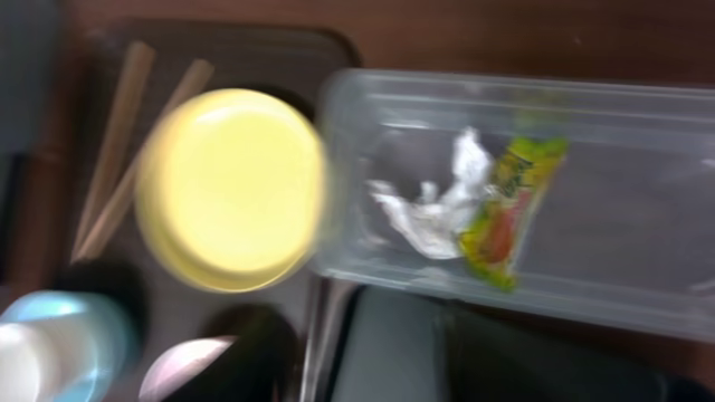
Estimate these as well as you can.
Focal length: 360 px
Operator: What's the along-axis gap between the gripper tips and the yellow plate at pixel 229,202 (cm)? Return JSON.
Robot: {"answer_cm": 24.7}
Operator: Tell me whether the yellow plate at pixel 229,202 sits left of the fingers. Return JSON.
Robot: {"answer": true}
